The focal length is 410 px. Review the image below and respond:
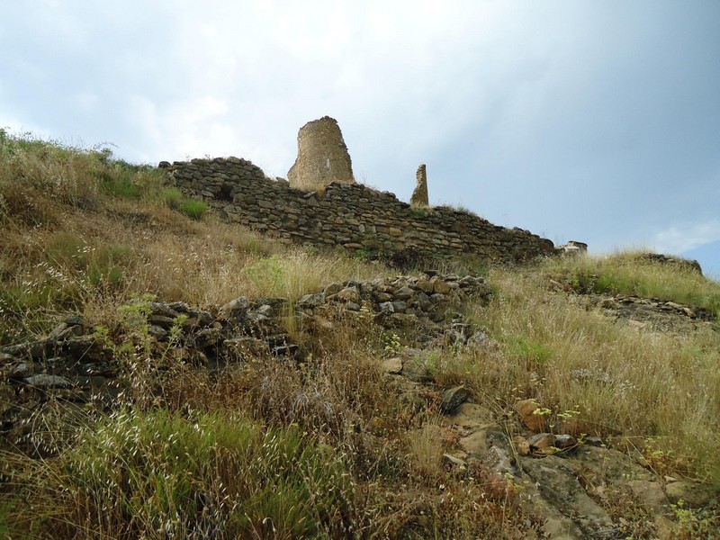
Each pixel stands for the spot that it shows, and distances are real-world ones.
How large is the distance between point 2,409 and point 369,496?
73.2 inches

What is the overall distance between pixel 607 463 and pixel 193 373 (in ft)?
8.48

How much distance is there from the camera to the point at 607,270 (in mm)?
9789

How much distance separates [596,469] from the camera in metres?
2.39

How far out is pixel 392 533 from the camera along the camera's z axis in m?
1.78

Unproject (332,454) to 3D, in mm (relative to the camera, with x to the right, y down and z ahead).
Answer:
(-138, 926, 2055)

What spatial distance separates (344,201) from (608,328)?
22.2 ft

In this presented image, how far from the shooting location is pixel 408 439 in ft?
7.96

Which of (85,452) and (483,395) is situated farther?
(483,395)

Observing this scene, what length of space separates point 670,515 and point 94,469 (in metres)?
2.69

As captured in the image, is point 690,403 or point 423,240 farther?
point 423,240

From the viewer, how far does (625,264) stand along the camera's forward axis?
10.5 metres

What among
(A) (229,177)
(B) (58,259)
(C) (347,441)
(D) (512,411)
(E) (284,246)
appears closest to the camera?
(C) (347,441)

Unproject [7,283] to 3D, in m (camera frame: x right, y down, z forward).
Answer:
(-3.05, 0.11, 3.53)

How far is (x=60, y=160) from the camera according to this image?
24.6 feet

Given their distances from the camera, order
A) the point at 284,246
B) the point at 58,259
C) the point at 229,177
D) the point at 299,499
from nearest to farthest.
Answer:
the point at 299,499, the point at 58,259, the point at 284,246, the point at 229,177

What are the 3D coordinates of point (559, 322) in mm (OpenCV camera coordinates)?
(2394, 632, 4906)

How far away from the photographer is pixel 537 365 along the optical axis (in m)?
3.48

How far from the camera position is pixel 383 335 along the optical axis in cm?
406

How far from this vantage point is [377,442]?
2.35 m

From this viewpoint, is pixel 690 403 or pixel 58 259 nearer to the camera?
pixel 690 403

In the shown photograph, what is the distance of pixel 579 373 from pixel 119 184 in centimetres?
845

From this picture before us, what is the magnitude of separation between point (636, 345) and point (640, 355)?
457mm
